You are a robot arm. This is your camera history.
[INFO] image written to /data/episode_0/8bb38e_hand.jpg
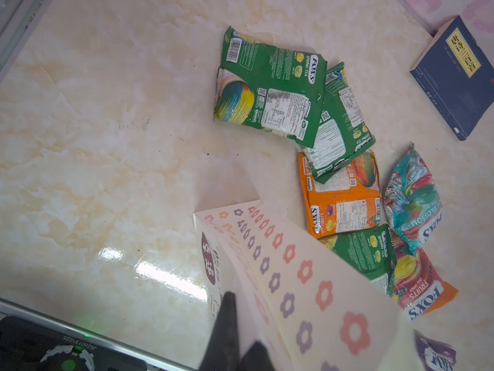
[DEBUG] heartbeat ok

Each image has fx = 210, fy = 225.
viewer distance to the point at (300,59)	31.8 cm
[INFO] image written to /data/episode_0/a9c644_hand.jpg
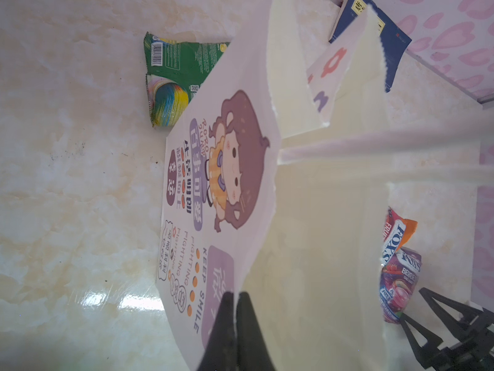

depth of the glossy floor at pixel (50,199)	25.3 cm
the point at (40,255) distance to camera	24.5 cm
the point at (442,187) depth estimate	57.2 cm
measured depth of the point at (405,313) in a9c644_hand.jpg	49.4 cm
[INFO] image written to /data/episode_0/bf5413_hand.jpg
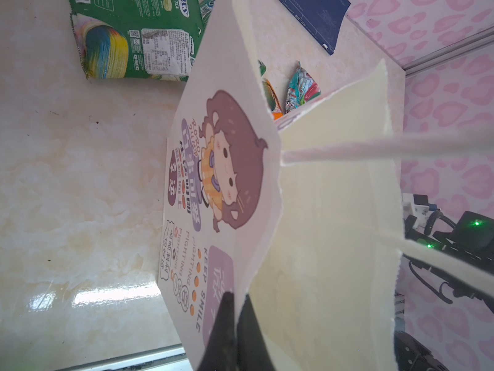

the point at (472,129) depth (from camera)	64.8 cm
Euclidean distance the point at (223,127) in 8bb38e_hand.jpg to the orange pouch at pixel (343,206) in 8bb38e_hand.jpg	22.9 cm
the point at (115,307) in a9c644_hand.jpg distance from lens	27.4 cm
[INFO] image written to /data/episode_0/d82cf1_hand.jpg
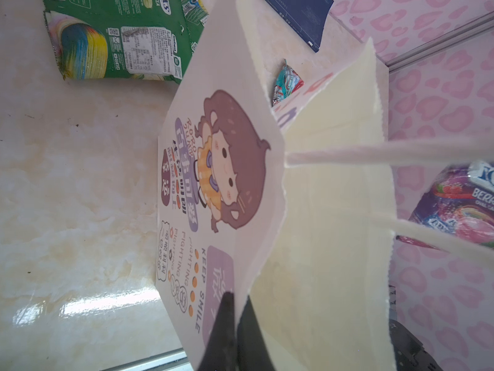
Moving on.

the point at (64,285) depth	23.5 cm
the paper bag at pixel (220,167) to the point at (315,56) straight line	54.3 cm
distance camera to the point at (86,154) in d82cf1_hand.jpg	25.2 cm
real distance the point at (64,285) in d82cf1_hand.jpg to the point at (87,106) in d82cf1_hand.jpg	20.8 cm
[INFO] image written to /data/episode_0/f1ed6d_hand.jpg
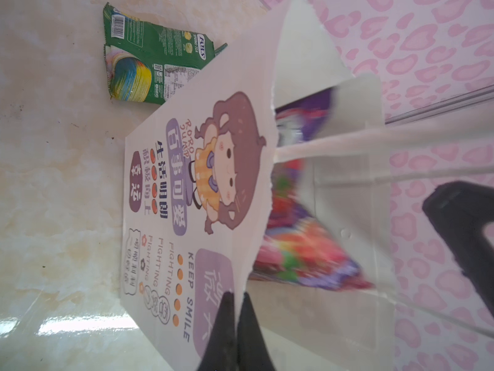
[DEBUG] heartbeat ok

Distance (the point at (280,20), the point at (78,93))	30.4 cm
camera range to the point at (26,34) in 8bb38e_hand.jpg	24.9 cm
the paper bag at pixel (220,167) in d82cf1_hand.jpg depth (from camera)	10.3 cm
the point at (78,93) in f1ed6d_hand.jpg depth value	26.2 cm
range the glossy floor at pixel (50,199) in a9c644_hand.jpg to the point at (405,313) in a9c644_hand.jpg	70.2 cm
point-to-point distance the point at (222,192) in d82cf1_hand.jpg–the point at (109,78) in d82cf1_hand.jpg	27.7 cm
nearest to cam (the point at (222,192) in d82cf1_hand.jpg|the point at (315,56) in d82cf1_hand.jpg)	The point at (222,192) in d82cf1_hand.jpg
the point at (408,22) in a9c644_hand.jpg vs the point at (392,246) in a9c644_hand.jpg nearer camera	The point at (392,246) in a9c644_hand.jpg
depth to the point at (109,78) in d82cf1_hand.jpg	26.8 cm
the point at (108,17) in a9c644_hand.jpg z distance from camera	29.0 cm
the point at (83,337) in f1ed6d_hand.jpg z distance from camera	24.3 cm
